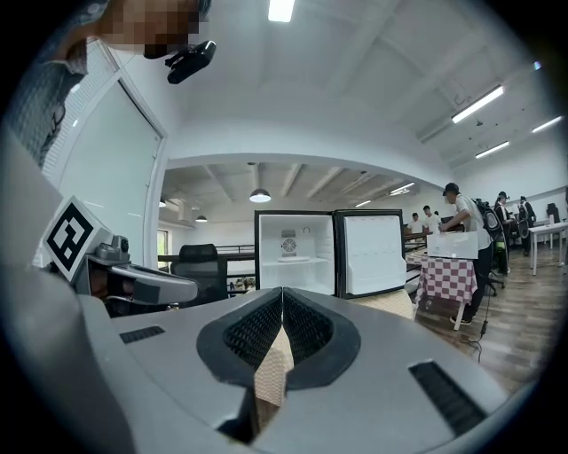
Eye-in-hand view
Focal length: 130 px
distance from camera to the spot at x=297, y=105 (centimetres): 168.2
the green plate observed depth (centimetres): Not found
